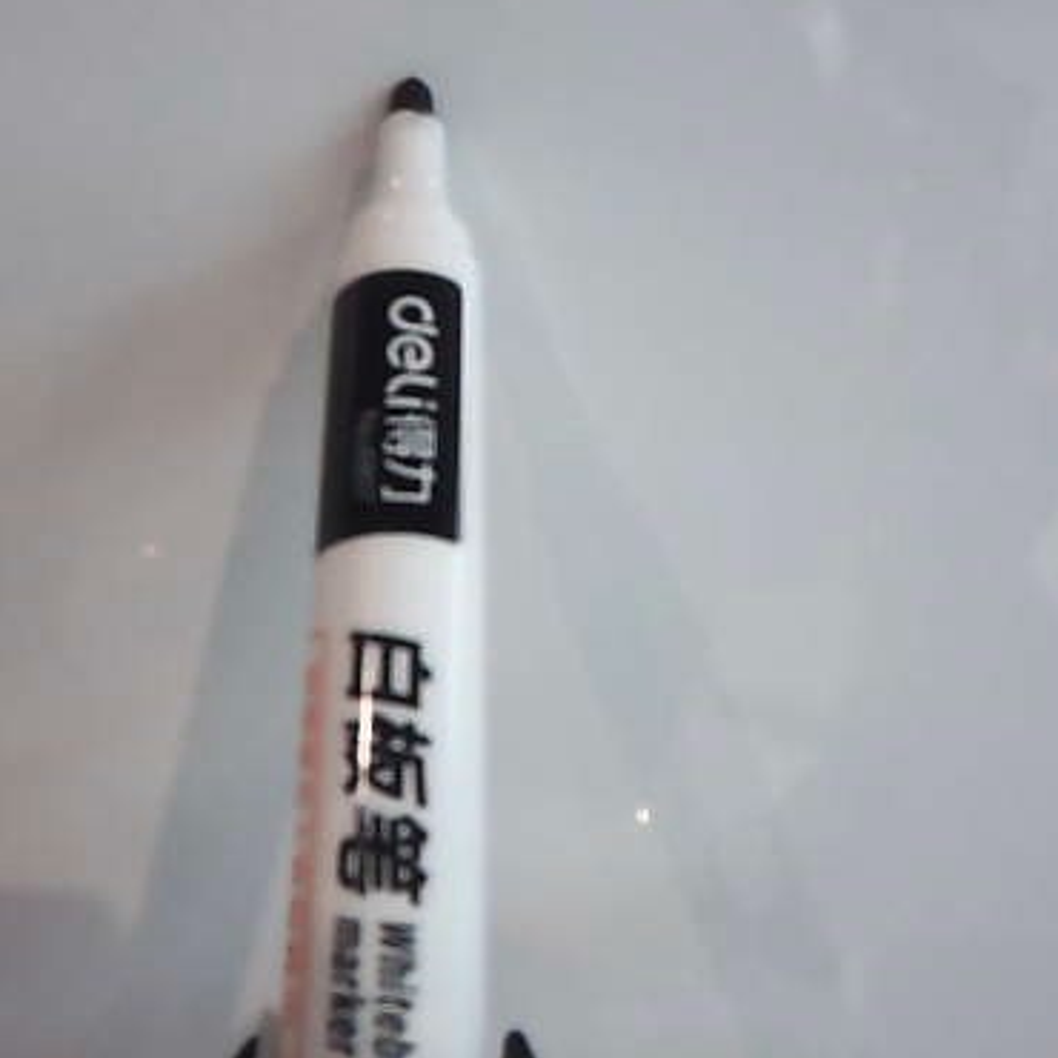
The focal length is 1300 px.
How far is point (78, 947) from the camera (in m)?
0.176
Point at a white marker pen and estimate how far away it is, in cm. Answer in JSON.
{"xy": [387, 902], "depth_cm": 9.4}
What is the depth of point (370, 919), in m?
0.094
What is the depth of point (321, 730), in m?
0.101
